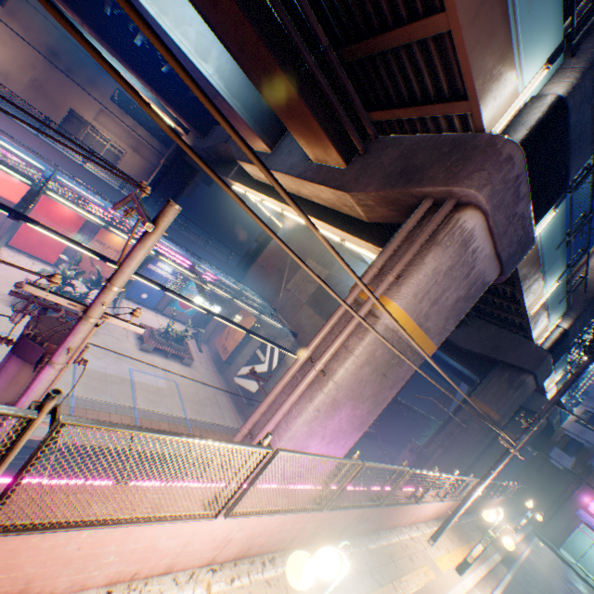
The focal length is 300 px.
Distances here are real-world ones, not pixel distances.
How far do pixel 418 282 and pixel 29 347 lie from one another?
7157 mm

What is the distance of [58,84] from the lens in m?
31.5

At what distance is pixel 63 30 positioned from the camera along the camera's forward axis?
30.0 m

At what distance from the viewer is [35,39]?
29344mm

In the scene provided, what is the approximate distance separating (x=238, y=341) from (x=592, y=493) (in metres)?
31.7

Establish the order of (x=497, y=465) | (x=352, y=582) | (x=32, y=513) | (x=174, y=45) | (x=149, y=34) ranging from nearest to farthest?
(x=149, y=34) < (x=32, y=513) < (x=352, y=582) < (x=497, y=465) < (x=174, y=45)

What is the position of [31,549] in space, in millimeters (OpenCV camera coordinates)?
(-2380, 2264, 2658)

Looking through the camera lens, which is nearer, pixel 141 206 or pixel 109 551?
pixel 109 551

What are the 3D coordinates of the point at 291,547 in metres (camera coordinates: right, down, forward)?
(-0.10, 4.79, 5.69)

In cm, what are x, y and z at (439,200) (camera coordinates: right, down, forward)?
(337, -230, 704)

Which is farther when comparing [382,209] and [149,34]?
[382,209]

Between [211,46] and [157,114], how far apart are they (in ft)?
40.7

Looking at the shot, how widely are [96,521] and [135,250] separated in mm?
2990

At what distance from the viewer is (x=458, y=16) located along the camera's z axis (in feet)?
16.5

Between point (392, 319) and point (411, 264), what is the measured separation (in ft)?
15.5

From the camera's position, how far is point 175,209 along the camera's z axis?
12.9 feet

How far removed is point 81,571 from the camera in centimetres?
310

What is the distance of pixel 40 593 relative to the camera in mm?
2953

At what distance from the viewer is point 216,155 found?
2053 centimetres

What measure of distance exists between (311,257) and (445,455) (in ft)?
52.8

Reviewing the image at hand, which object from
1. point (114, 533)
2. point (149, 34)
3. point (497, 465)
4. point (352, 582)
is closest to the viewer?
point (149, 34)

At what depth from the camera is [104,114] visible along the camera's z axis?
113 ft

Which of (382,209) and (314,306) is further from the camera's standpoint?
(314,306)
